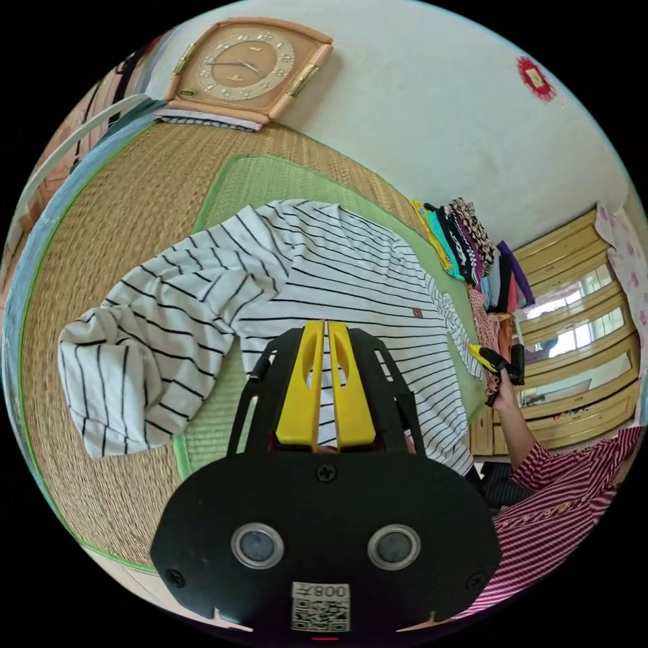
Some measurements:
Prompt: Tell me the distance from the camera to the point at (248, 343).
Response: 19.1 cm

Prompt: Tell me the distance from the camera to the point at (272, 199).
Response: 27.9 cm

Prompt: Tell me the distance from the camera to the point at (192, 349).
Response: 15.1 cm

